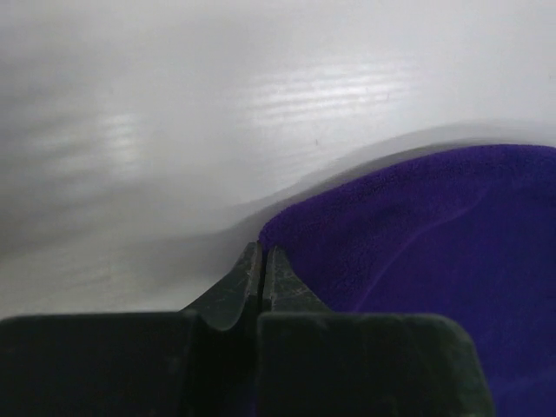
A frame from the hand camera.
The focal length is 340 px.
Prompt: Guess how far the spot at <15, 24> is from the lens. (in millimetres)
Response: roughly 111 millimeters

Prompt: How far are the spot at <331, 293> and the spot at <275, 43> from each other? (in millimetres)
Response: roughly 113 millimeters

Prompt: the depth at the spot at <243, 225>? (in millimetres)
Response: roughly 155 millimeters

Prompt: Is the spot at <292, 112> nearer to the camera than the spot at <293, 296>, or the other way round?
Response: the spot at <293, 296>

